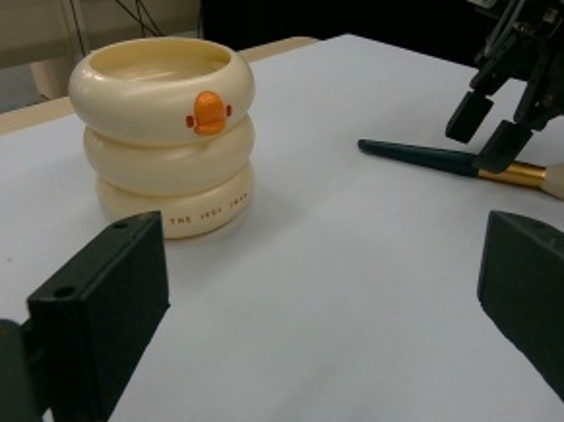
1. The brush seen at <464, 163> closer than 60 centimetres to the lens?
yep
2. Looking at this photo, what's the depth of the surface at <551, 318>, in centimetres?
7.7 centimetres from the camera.
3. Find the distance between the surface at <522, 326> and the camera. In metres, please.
About 0.085 metres.
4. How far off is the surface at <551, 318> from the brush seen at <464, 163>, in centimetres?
About 27.8 centimetres.
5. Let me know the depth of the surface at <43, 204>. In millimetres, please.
That's 290 millimetres.
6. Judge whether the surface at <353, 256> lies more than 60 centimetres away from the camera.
nope
